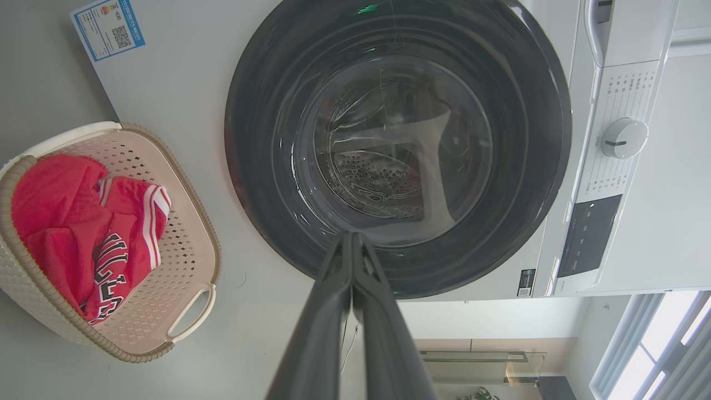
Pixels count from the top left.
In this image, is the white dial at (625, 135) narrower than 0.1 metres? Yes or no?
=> yes
